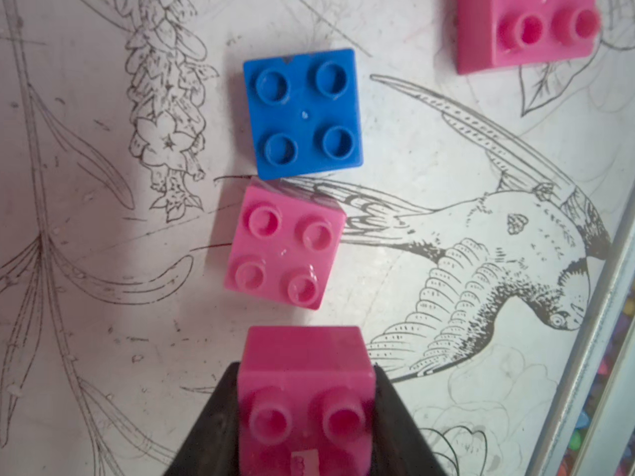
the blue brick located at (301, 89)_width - 3.1 centimetres
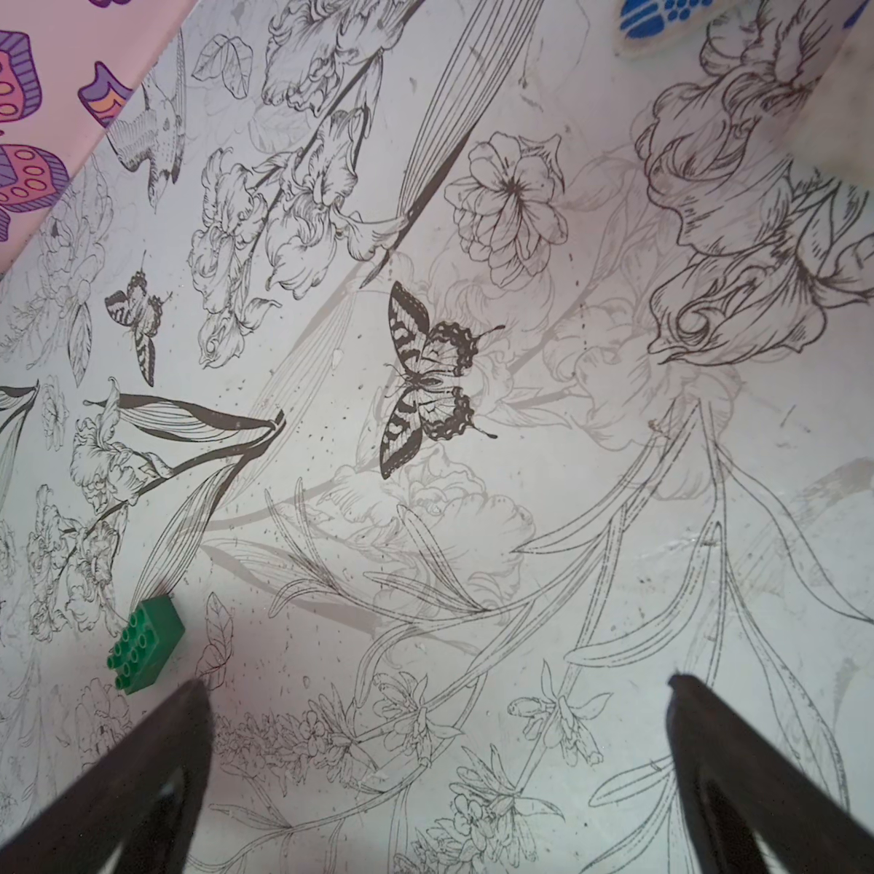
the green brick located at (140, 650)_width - 3.6 centimetres
